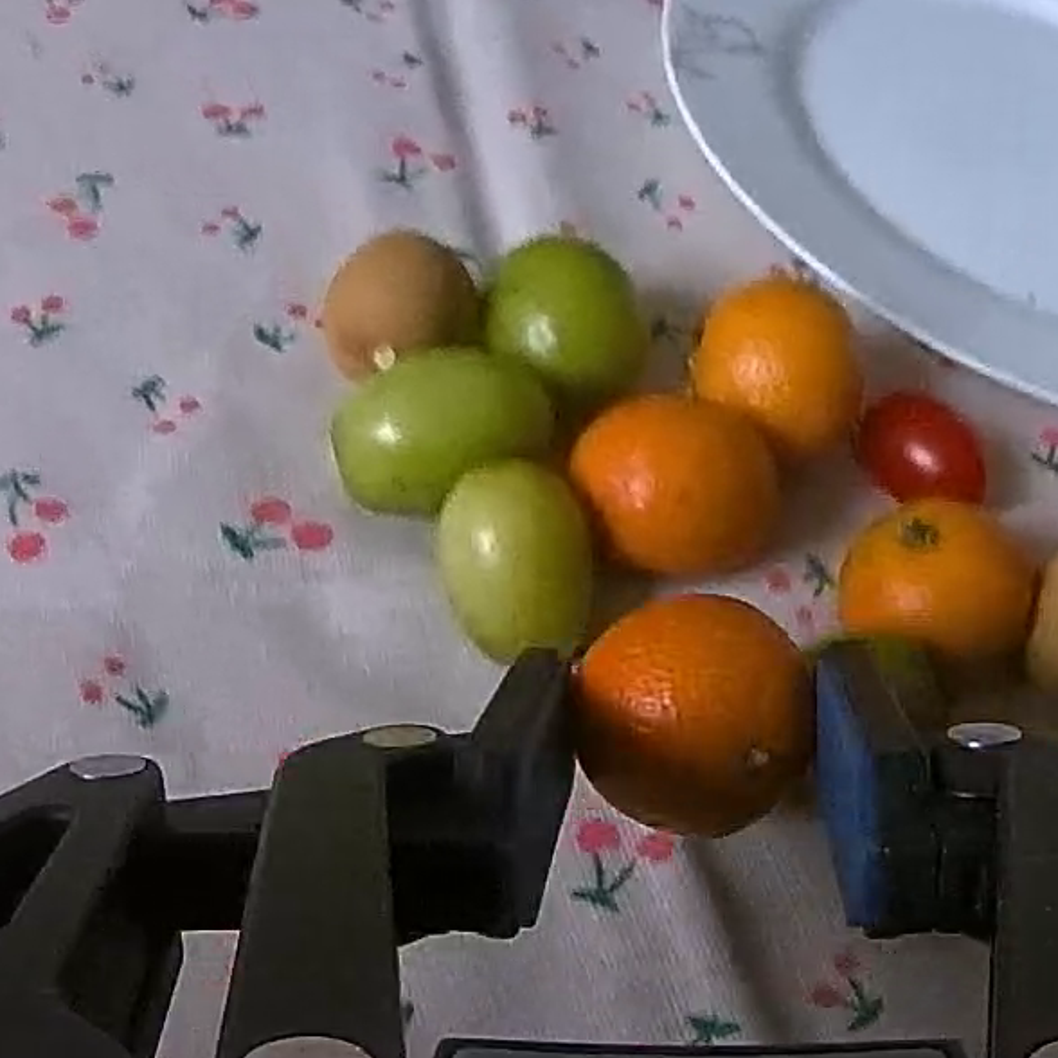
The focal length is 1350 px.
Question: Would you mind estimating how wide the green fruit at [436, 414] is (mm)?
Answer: Around 21 millimetres across.

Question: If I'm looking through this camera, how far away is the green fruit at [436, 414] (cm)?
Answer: Around 21 centimetres.

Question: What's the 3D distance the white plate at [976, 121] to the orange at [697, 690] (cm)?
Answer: About 22 centimetres.

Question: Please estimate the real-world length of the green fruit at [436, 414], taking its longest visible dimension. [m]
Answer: Looks like 0.03 metres.

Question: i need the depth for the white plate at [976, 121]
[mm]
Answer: Depth: 331 millimetres.

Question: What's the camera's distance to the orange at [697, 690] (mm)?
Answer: It's 138 millimetres away.

